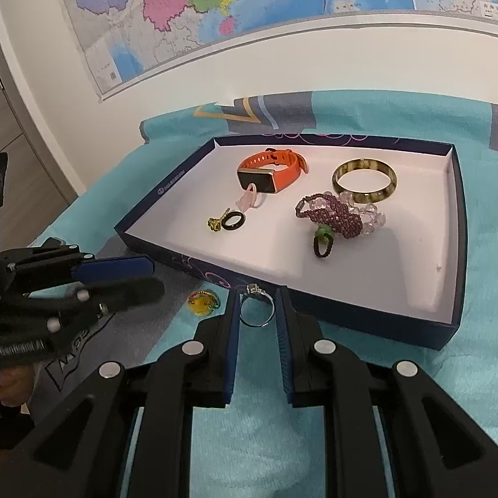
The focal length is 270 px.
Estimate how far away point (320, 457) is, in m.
0.097
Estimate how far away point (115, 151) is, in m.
0.795
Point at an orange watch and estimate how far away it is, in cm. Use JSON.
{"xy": [270, 181], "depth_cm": 25.6}
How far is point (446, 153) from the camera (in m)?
0.203
